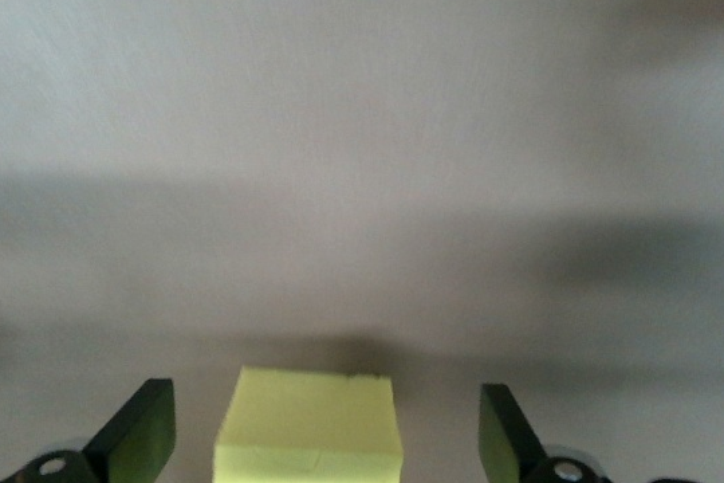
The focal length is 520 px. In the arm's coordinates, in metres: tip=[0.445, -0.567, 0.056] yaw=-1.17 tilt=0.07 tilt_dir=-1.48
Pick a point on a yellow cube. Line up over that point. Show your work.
Yellow cube: at (309, 446)
Spot straight below the gripper: (328, 343)
Gap right in the image ≈ -0.008 m
Gap up in the image ≈ -0.015 m
Image right, in the arm's axes = (cos(yaw), sin(yaw)) = (cos(-1.17), sin(-1.17)) = (0.390, -0.921)
Image up, in the arm's axes = (-sin(yaw), cos(yaw)) = (0.921, 0.390)
Move = gap right * image right + gap up * image up = -0.008 * (0.390, -0.921) + (-0.015) * (0.921, 0.390) = (-0.017, 0.002) m
New position = tip + move = (0.445, -0.567) + (-0.017, 0.002) = (0.428, -0.565) m
Length of the move = sqrt((-0.017)^2 + 0.002^2) = 0.017 m
Lined up before moving (within 0.02 m)? 0.017 < 0.02, so yes
